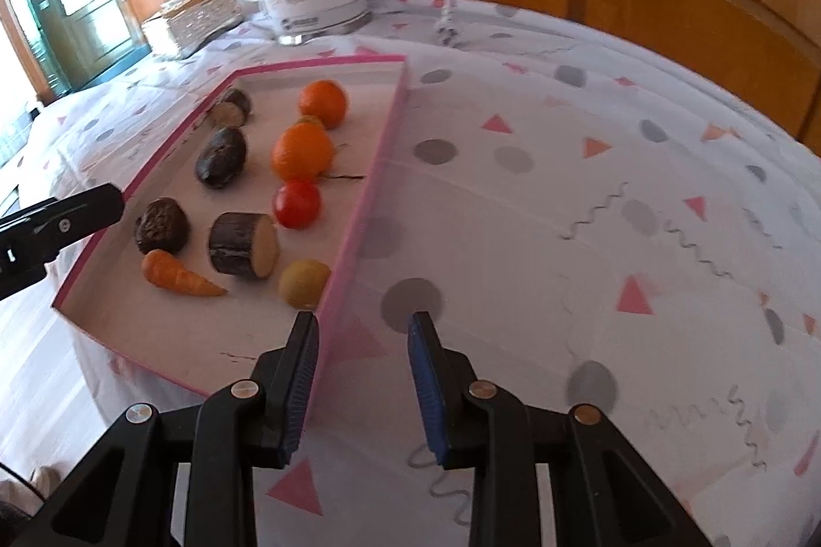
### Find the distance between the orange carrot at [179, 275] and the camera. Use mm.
186 millimeters from the camera.

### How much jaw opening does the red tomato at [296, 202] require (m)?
0.029 meters or so.

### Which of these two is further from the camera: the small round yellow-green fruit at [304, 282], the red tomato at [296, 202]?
It's the red tomato.

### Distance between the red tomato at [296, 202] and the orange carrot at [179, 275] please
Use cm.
About 8.1 centimeters.

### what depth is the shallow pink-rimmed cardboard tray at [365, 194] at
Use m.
About 0.187 meters from the camera.

